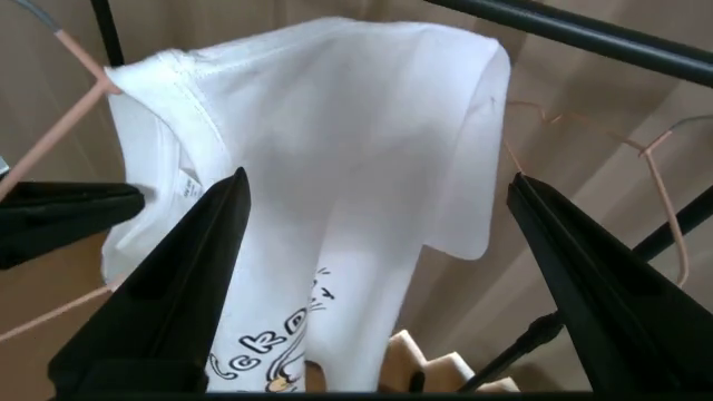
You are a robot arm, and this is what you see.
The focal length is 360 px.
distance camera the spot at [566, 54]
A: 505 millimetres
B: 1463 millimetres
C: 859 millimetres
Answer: A
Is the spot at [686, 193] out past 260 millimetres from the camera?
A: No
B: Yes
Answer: B
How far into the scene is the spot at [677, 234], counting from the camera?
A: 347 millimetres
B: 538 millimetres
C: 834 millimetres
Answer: A
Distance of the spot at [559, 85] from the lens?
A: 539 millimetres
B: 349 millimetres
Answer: A
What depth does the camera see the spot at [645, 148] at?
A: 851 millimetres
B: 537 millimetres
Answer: B
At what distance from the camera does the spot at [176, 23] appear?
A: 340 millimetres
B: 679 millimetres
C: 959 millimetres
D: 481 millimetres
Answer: B
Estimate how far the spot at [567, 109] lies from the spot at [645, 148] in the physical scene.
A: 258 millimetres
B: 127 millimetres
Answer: B
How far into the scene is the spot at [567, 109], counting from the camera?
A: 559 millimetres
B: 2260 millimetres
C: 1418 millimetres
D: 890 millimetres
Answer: A
